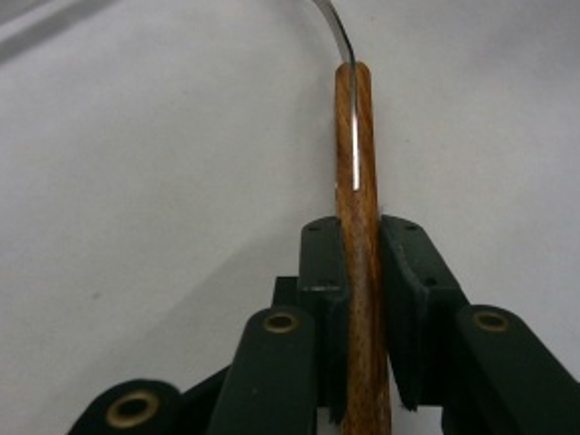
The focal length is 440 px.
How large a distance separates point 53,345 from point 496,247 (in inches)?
4.67

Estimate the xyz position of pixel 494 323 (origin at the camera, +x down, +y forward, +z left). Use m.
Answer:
(0.015, 0.058, -0.028)

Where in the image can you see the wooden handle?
(358, 171)

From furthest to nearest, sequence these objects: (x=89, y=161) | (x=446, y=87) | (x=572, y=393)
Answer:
(x=446, y=87)
(x=89, y=161)
(x=572, y=393)

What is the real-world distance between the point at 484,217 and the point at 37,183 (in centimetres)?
12.7

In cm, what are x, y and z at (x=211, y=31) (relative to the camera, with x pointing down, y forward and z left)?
(-6.3, 15.0, 2.6)

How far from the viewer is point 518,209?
0.428 ft

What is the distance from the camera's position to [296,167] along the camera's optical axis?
0.13 metres

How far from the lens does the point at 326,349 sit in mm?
67

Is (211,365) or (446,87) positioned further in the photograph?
(446,87)

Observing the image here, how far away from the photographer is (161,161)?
12.7 cm

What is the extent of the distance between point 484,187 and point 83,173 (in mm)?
118

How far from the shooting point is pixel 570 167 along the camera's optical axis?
14.0cm

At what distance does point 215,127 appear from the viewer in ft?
0.44

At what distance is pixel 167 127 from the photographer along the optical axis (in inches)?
5.19

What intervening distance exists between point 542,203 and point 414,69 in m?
0.06

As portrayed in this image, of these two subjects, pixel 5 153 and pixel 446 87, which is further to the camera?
pixel 446 87

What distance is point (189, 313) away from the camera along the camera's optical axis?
0.11 meters
